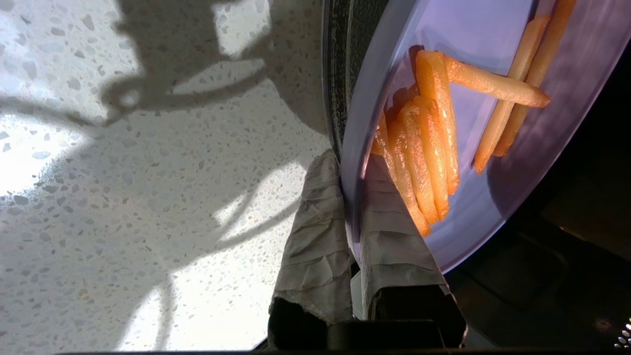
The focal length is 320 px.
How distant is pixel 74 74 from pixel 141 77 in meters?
0.02

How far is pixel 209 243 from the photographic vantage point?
181 millimetres

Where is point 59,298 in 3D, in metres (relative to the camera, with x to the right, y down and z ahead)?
(-0.116, 0.052, 0.144)

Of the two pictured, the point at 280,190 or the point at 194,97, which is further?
the point at 280,190

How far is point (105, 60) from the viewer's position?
0.371ft

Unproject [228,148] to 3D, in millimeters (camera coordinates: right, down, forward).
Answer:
(-44, -18, 159)

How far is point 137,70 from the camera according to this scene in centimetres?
12.0

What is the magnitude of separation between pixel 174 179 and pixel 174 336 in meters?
0.11

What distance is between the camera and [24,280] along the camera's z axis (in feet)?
0.43

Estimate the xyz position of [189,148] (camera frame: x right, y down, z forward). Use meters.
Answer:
(-0.058, -0.016, 0.147)

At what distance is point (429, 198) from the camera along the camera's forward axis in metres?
0.17

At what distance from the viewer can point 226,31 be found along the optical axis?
0.13 m

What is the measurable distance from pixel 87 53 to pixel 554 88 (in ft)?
0.81

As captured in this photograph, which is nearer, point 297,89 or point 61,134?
point 61,134

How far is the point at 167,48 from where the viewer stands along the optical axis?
12.3cm

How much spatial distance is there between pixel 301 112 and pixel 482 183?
142 mm

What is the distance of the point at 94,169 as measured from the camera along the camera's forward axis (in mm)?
128

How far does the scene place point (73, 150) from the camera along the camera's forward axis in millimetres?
120

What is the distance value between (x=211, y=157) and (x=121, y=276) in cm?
7.4

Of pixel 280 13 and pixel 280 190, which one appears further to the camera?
pixel 280 190

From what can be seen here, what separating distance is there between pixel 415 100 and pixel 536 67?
3.84 inches
